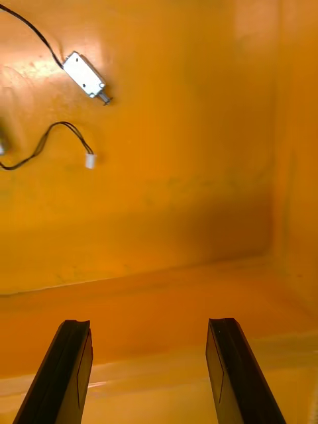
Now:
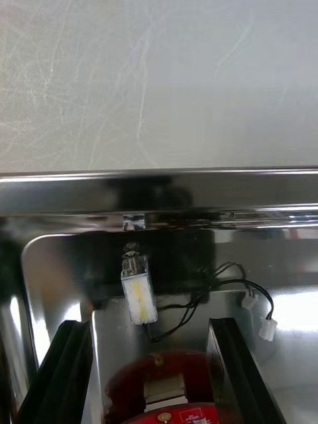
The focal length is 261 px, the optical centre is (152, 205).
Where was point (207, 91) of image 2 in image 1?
out of view
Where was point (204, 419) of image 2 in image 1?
out of view
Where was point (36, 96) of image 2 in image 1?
out of view
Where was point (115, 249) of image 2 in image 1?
out of view
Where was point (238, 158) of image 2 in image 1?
out of view
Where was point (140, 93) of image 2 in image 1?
out of view
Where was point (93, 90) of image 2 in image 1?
out of view
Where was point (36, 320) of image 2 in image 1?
out of view
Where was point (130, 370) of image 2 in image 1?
out of view
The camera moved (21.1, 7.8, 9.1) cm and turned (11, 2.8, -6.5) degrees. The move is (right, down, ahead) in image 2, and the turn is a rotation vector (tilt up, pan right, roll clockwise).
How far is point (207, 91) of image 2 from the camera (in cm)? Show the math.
Same point in image 1: out of view, so can't triangulate
Depth ≈ 9.9 cm
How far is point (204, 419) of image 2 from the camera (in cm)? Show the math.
Same point in image 1: out of view, so can't triangulate
Depth ≈ 11.5 cm
